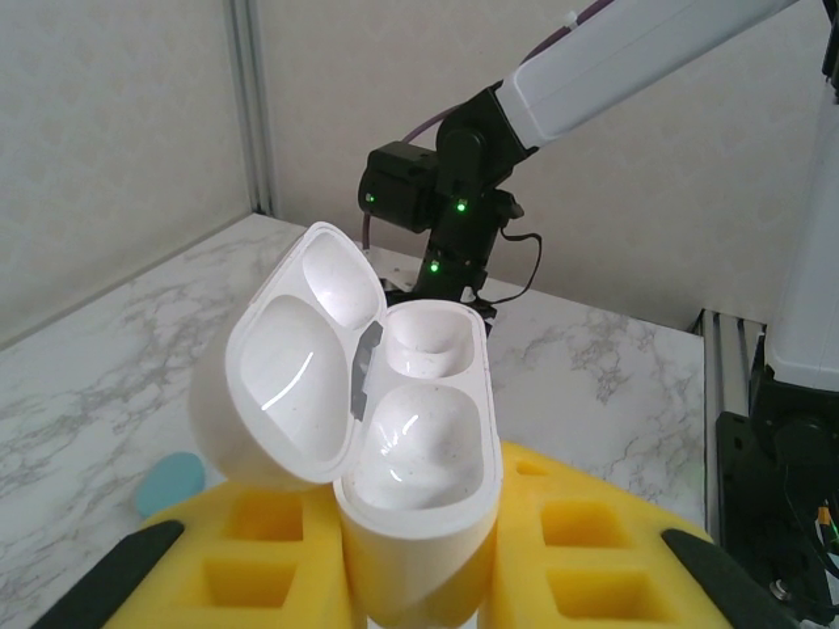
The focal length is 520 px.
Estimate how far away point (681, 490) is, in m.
0.454
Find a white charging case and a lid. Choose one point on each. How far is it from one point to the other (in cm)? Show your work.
White charging case: pixel (324, 385), depth ≈ 7.4 cm
Lid: pixel (278, 400), depth ≈ 6.7 cm
Gap in the image plane ≈ 0.5 cm
Depth gap = 7.4 - 6.7 = 0.7 cm
Total distance = sqrt(gap in the image plane^2 + depth gap^2) = sqrt(0.5^2 + 0.7^2) = 0.9 cm
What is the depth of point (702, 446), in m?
0.498
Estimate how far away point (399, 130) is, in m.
0.767
